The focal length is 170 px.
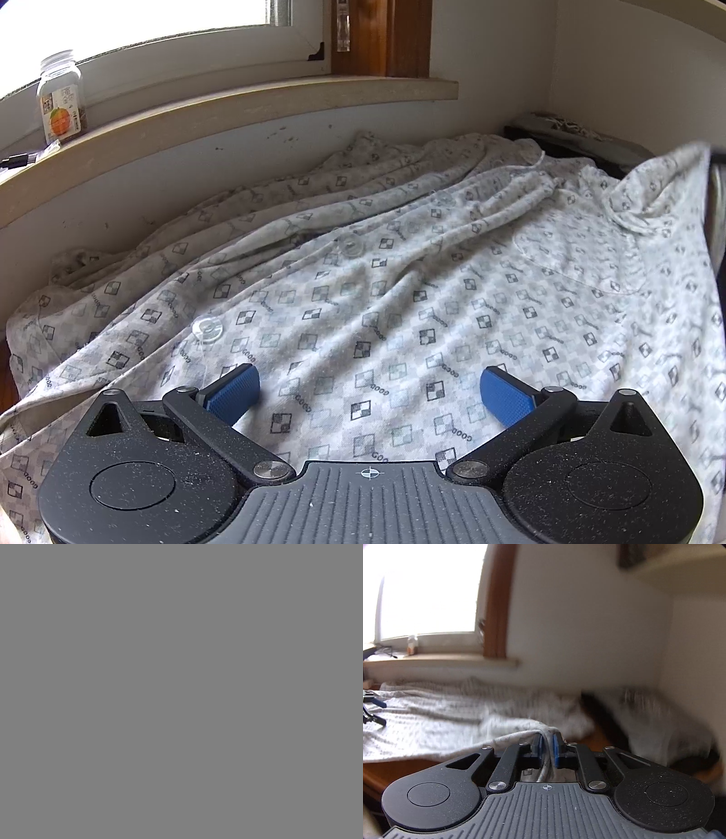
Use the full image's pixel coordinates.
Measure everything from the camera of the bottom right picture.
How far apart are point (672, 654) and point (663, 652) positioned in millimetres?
43

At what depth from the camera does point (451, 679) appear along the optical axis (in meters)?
0.524

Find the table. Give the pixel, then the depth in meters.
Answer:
(601, 735), 0.376 meters

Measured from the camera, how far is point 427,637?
1.775 ft

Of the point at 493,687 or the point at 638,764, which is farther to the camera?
the point at 493,687

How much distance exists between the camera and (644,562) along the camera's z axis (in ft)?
1.060

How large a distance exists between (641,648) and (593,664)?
0.200 metres

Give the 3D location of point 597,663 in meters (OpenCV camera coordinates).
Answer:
(0.164, -0.108, 0.552)

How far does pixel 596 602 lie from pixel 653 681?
14.81 inches

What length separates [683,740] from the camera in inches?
11.75

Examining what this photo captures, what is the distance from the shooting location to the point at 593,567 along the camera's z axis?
0.426m

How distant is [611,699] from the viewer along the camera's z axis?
484mm

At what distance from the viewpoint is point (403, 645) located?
53.0cm

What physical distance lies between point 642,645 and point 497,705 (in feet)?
1.719

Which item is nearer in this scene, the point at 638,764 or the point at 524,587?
the point at 638,764

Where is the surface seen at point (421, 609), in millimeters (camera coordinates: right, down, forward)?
(-534, -371, 516)

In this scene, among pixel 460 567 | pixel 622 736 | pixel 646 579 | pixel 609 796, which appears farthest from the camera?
pixel 460 567

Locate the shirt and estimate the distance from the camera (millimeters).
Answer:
[442, 721], 332 millimeters

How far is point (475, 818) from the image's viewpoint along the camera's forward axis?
4.0 cm
